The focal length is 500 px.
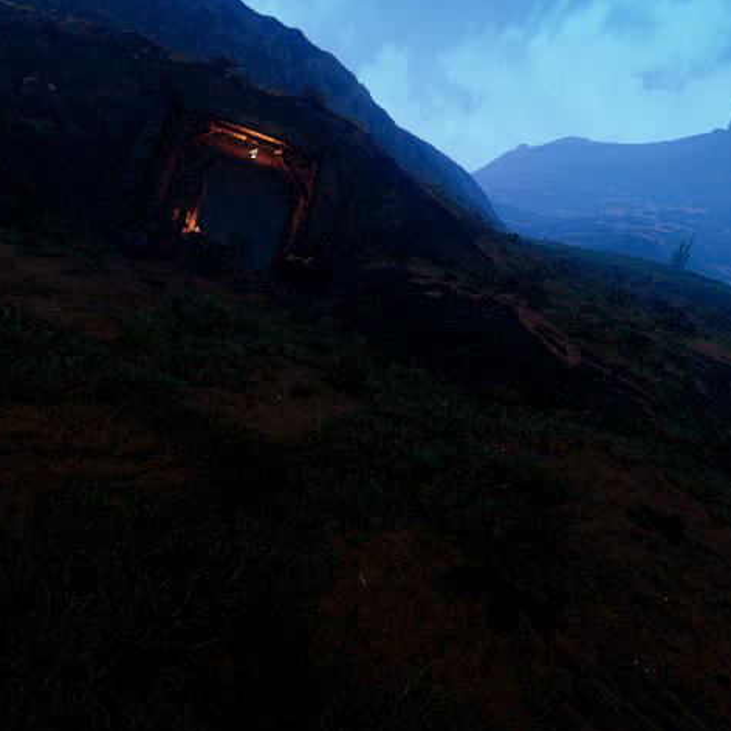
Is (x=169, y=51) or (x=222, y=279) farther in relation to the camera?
(x=169, y=51)

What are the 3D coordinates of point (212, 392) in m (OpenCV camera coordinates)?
(-1.49, 0.26, 4.73)

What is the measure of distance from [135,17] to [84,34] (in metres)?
19.6

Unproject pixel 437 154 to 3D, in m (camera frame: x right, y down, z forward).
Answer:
(10.43, -31.24, 72.54)

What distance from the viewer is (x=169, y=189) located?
1730 centimetres

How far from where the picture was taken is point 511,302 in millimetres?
12003

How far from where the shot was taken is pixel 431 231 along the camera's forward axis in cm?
1930

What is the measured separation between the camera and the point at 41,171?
505 inches

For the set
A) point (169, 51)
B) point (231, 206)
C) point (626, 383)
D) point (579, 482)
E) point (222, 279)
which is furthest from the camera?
point (231, 206)

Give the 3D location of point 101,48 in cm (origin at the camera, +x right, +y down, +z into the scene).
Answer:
(-1047, -1254, 1841)

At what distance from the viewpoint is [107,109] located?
1661 centimetres

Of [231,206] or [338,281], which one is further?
[231,206]

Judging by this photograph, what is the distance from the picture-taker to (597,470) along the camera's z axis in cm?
616

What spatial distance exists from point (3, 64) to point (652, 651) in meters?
23.0

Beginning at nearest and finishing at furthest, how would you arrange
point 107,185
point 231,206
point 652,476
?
point 652,476, point 107,185, point 231,206

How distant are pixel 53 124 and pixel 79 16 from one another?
2283cm

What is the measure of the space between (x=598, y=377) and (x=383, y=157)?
46.0 feet

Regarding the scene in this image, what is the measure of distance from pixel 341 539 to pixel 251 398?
2518 mm

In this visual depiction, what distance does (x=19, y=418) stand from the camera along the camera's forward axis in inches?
112

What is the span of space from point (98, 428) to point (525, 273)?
17456 mm

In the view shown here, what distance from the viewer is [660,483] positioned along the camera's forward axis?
6384mm

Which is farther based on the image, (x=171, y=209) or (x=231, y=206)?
(x=231, y=206)

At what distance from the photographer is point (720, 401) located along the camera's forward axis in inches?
483
